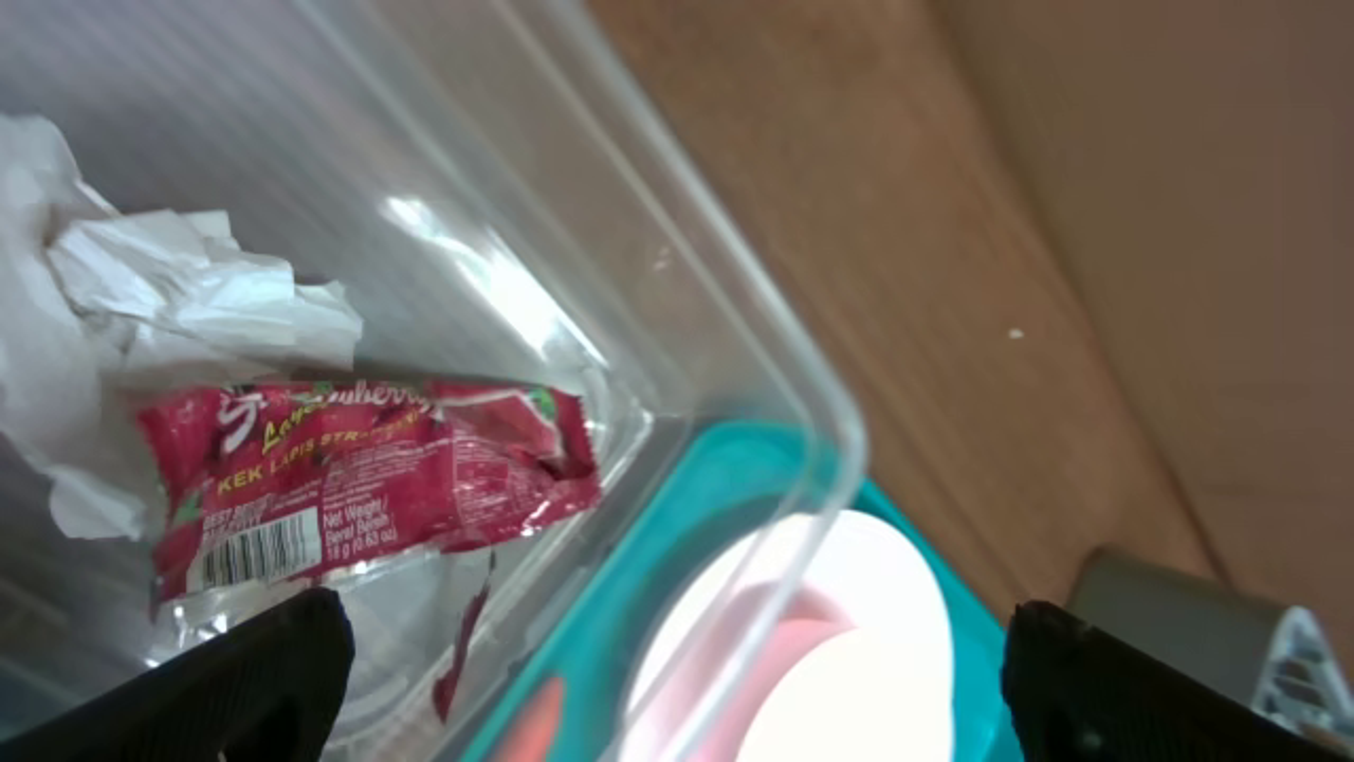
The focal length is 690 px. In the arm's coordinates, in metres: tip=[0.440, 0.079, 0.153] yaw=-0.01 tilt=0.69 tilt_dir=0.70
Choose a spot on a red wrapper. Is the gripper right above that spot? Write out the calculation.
Red wrapper: pixel (326, 475)
Spot straight below the gripper: (440, 482)
Error right in the picture ~ -0.032 m
Error up in the picture ~ 0.006 m
Picture right, in the arm's axes = (cos(yaw), sin(yaw)) = (cos(-0.01), sin(-0.01)) = (1.000, -0.010)
Picture up, in the arm's axes = (-sin(yaw), cos(yaw)) = (0.010, 1.000)
Move = error right * picture right + error up * picture up = -0.032 * (1.000, -0.010) + 0.006 * (0.010, 1.000) = (-0.032, 0.006) m
Goal = tip + move = (0.440, 0.079) + (-0.032, 0.006) = (0.408, 0.085) m
Distance to move = sqrt((-0.032)**2 + 0.006**2) = 0.033 m
Lined up (within 0.02 m)? 0.033 >= 0.02, so no
